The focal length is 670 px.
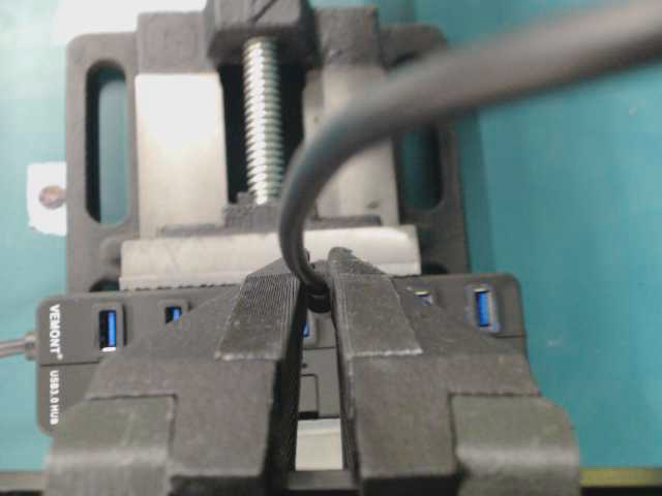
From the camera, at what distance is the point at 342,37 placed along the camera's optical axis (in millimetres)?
278

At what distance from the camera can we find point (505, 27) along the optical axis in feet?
1.025

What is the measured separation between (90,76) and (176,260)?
0.107 meters

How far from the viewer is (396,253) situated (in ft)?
0.777

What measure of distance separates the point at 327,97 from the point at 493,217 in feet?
0.302

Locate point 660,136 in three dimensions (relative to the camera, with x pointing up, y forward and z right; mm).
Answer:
(55, 313, 156)

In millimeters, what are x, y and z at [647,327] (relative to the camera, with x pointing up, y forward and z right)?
(-32, 299, 143)

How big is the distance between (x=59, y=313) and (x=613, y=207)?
0.238 m

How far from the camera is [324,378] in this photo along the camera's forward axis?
0.743 ft

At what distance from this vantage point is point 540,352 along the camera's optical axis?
0.958ft

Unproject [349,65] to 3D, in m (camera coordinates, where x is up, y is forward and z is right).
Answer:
(0.077, 0.274, 0.009)

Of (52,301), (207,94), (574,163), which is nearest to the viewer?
(52,301)

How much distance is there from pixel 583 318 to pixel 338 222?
129 millimetres

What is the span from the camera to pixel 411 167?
0.981ft

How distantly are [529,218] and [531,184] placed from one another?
0.052 feet

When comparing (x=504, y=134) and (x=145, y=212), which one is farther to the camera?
(x=504, y=134)

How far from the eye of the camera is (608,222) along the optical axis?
0.997 ft

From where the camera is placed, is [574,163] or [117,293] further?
[574,163]

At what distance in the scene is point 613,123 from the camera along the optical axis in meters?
0.311

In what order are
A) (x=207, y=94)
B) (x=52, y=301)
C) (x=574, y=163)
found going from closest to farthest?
1. (x=52, y=301)
2. (x=207, y=94)
3. (x=574, y=163)

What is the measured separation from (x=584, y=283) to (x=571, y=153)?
2.36 inches

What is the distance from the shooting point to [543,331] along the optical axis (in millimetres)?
294
